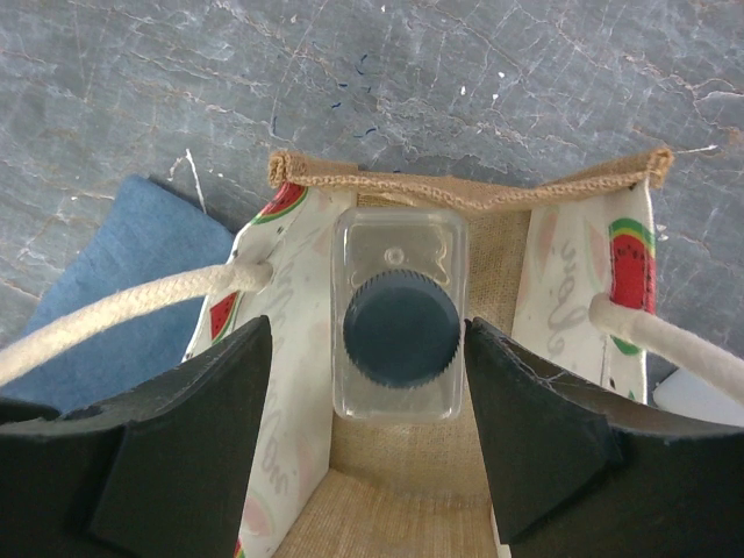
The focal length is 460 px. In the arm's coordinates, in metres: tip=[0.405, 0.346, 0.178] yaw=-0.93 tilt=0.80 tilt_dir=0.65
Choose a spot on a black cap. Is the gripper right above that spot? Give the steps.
Black cap: at (401, 322)
Where the gripper would land: (366, 331)
Offset right in the picture ≈ 0.011 m
Offset up in the picture ≈ 0.006 m
Picture right, in the arm's axes = (cos(yaw), sin(yaw)) = (cos(-0.93), sin(-0.93)) = (0.598, -0.802)
Picture up, in the arm's axes = (-sin(yaw), cos(yaw)) = (0.802, 0.598)
Move = offset right × picture right + offset up × picture up = 0.011 × (0.598, -0.802) + 0.006 × (0.802, 0.598) = (0.011, -0.005) m
New position = tip + move = (0.405, 0.346) + (0.011, -0.005) = (0.416, 0.341) m
Length of the move = √(0.011² + (-0.005)²) = 0.012 m
Lined up (within 0.02 m)? 0.012 < 0.02, so yes
